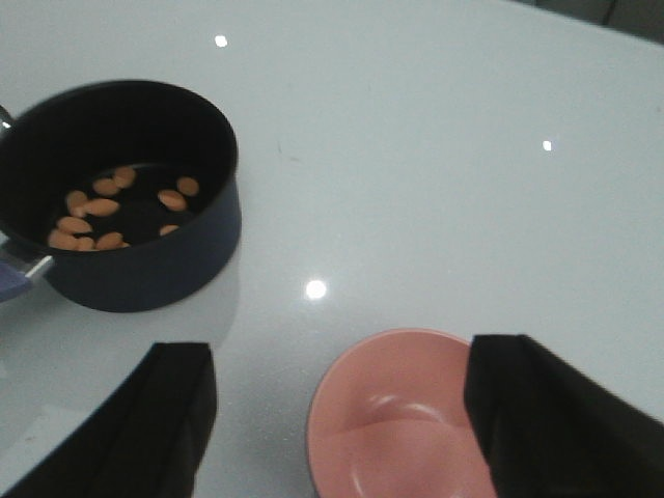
| shallower of point (29, 284) and point (421, 168) | point (29, 284) |
| point (573, 310) depth estimate | 40cm |
| point (588, 302) range from camera | 41cm |
